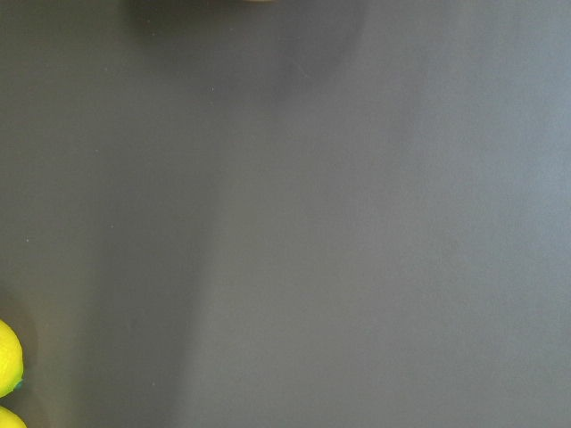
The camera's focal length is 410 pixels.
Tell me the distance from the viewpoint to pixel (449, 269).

0.363 m

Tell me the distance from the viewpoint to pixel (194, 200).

0.352 m

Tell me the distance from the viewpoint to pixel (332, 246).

0.358 m

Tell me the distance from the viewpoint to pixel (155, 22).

0.346 m

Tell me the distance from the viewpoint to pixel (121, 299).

0.351 m

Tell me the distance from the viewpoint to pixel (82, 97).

0.345 m

